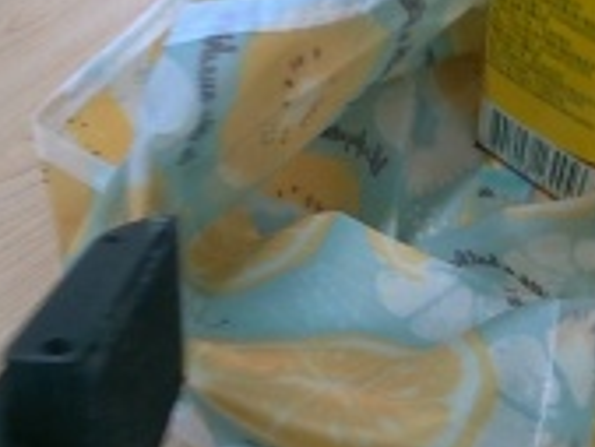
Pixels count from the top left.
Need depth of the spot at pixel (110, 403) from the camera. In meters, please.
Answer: It's roughly 0.073 meters from the lens.
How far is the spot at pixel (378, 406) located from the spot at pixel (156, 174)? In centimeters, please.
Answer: I'd say 5.9 centimeters.
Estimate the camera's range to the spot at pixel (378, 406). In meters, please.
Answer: Estimated at 0.126 meters.
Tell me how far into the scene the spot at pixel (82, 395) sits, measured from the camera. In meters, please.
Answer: Somewhere near 0.069 meters.
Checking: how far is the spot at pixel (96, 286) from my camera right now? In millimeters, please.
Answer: Estimated at 83 millimeters.
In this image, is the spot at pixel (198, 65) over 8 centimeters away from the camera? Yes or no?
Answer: Yes
